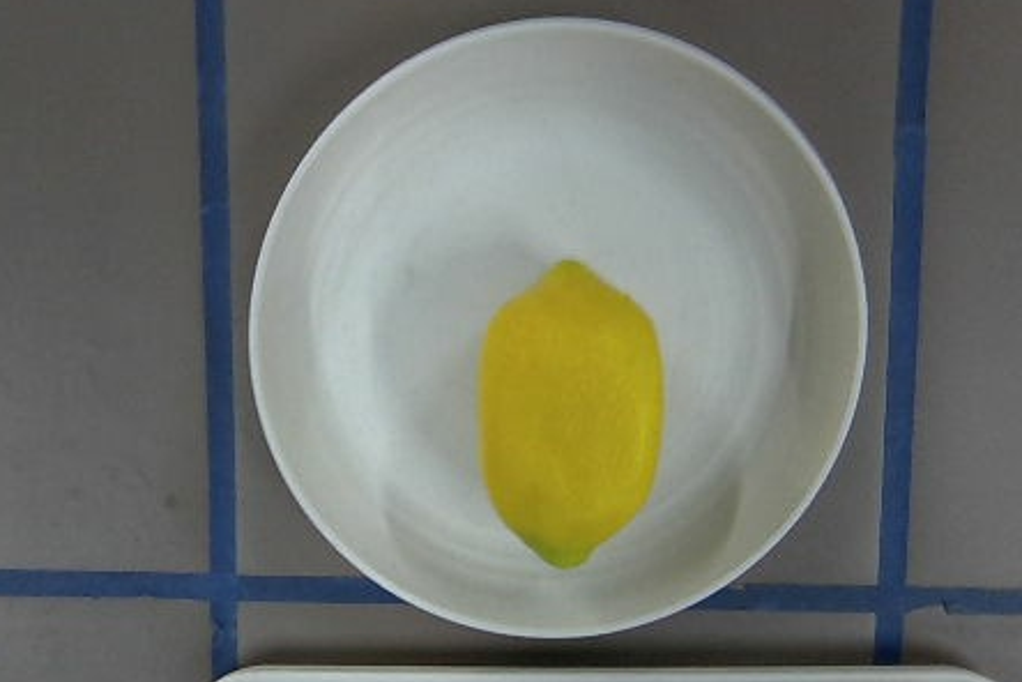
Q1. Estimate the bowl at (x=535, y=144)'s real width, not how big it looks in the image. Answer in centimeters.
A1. Around 19.9 cm across.

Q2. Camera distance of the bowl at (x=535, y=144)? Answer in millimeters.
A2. 361 mm or so.

